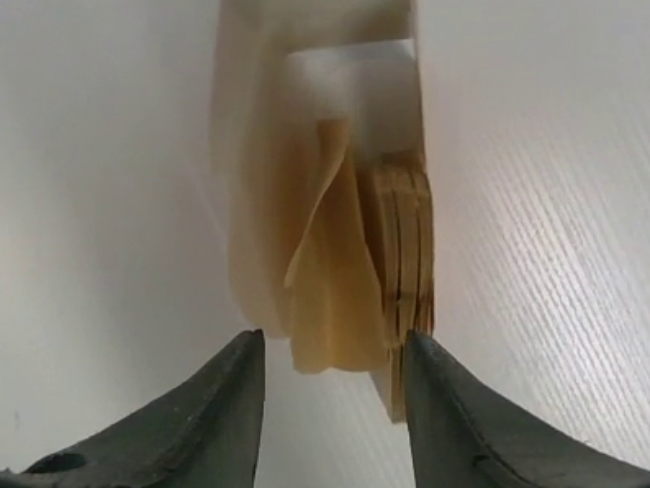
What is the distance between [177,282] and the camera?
1.064ft

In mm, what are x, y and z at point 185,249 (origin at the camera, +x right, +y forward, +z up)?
(-69, 322, -3)

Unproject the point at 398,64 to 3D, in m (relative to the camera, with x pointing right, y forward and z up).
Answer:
(0.034, 0.300, 0.083)

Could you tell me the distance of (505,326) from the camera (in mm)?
305

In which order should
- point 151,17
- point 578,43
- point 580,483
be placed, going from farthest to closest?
point 151,17, point 578,43, point 580,483

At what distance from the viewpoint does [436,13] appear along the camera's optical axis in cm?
29.6

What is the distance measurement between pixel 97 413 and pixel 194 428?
278mm

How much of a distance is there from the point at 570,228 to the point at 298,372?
14.4cm

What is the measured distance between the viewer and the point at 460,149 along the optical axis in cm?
30.0

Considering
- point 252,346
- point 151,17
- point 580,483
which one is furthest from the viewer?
point 151,17

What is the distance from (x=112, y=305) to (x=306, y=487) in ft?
0.451

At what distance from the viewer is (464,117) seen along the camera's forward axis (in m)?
0.298

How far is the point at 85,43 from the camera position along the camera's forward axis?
31.9 centimetres

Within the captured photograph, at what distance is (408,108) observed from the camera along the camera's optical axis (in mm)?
301

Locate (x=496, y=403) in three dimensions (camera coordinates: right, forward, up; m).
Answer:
(0.026, 0.097, -0.025)

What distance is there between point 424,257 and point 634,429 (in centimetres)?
18.0

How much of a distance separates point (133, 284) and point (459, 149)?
0.574 ft

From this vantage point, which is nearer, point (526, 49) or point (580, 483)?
point (580, 483)

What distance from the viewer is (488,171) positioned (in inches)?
11.77

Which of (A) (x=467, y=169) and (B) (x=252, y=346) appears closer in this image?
(B) (x=252, y=346)

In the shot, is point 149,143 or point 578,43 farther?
point 149,143

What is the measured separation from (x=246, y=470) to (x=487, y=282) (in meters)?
0.205

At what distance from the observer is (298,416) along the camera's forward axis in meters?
0.323
